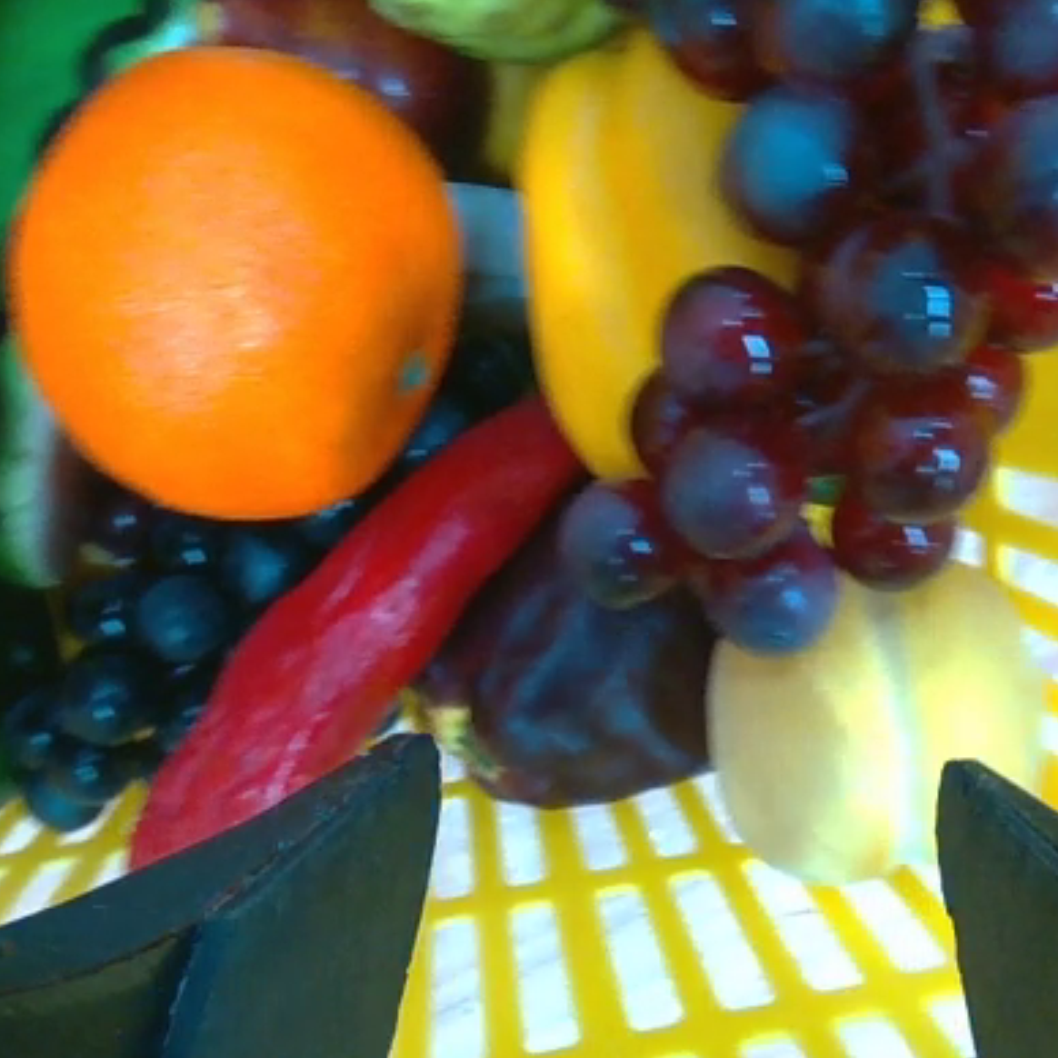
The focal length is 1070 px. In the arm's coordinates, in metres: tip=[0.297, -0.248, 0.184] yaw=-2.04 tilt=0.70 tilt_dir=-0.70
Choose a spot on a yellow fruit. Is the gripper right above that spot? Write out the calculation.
Yellow fruit: pixel (838, 734)
Where the gripper would land: (631, 671)
Gap right in the image ≈ 0.025 m
Gap up in the image ≈ 0.001 m
Image right, in the arm's axes = (cos(yaw), sin(yaw)) = (cos(-2.04), sin(-2.04)) = (-0.452, -0.892)
Image up, in the arm's axes = (-sin(yaw), cos(yaw)) = (0.892, -0.452)
Move = gap right × image right + gap up × image up = 0.025 × (-0.452, -0.892) + 0.001 × (0.892, -0.452) = (-0.010, -0.023) m
Target = tip + move = (0.297, -0.248) + (-0.010, -0.023) = (0.287, -0.271) m
Distance to move = √((-0.010)² + (-0.023)²) = 0.025 m
Lined up (within 0.02 m)? 0.025 ≥ 0.02, so no
